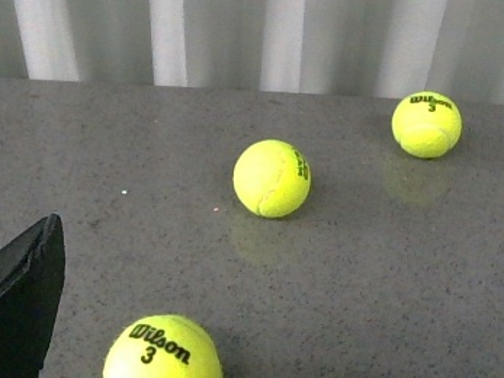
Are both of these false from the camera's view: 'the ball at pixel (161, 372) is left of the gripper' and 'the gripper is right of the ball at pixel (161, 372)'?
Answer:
No
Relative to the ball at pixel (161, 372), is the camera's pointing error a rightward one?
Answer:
Yes
